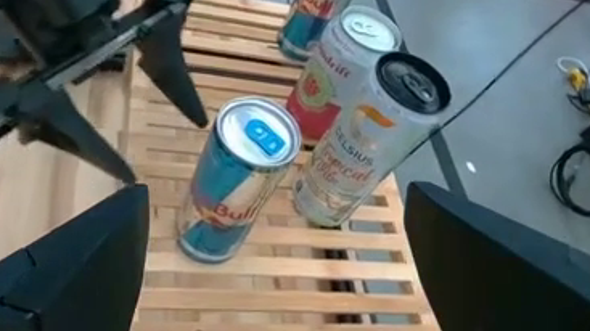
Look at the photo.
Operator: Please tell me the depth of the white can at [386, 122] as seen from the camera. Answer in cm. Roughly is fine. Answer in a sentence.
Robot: The white can at [386, 122] sits 34 centimeters from the camera.
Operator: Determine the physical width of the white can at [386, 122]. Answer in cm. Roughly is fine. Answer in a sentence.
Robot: The true width of the white can at [386, 122] is 5 centimeters.
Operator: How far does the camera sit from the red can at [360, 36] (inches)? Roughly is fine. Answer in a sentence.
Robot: The red can at [360, 36] is at a depth of 17 inches.
